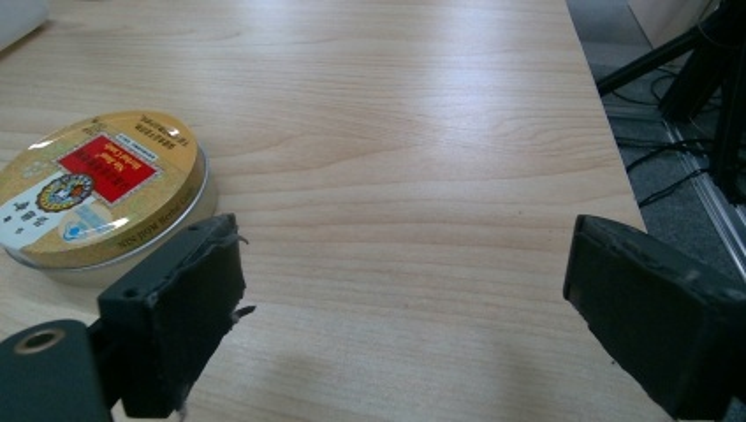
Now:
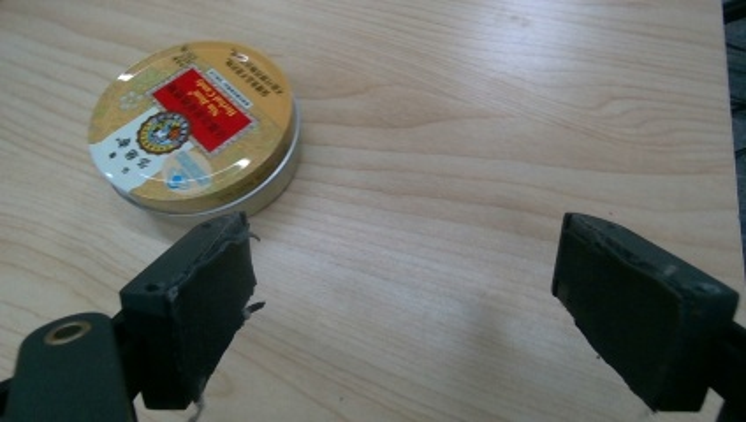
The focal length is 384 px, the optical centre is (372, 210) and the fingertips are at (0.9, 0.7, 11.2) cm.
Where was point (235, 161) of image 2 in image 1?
[136, 207]
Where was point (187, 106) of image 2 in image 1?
[93, 166]
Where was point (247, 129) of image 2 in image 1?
[151, 178]
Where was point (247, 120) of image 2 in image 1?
[152, 170]
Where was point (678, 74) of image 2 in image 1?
[557, 95]
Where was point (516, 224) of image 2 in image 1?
[431, 235]
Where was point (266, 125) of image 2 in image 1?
[171, 172]
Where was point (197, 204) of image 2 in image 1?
[96, 253]
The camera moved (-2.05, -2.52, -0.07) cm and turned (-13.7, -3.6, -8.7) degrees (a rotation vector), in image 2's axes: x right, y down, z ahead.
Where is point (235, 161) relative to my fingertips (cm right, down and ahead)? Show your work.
Match in image 1: (136, 207)
Lens distortion: small
With the camera's turn undone = (136, 207) rotated by (13.7, 3.6, 8.7) degrees = (169, 81)
Parallax in y = 81 - 161 = -80 px
Pixels from centre = 81 - 210 = -129 px
Depth = (focal length * move down - pixels from centre * move ahead) / parallax = (384 * (-2.52) - (-129) * (-0.07)) / (-80) = (-967.68 - 9.03) / (-80) = -976.71 / (-80) = 12.2 cm
Right of the camera = (x - centre x) * depth / focal length = (235 - 372) * 12.2 / 384 = -4.4 cm
Down from the camera = (y - centre y) * depth / focal length = (161 - 210) * 12.2 / 384 = -1.6 cm
From the fingertips = (right, down, depth) - fingertips = (-4.4, -1.6, 12.2) - (0.9, 0.7, 11.2) = (-5.3, -2.3, 1.0) cm
Would closing now pinch that exact spot? no
